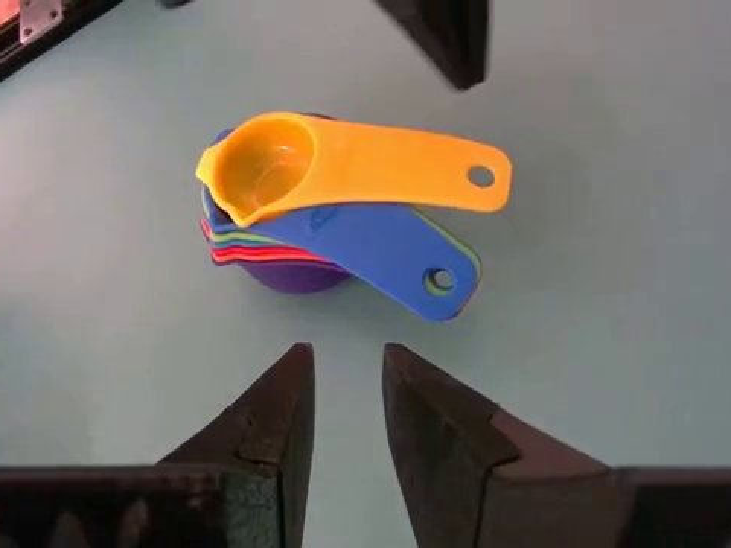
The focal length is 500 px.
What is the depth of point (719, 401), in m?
0.18
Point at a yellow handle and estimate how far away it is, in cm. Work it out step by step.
Pixel: (294, 160)
Edge pixels: (197, 173), (504, 154)
Size in the image = √((504 − 197)² + (173 − 154)²) = 308 px
Physical size ≈ 12.6 cm
Depth = focal length × physical size / size in the image = 500 × 12.6 / 308 = 20.5 cm
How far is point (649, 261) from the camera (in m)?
0.21
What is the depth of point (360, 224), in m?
0.19
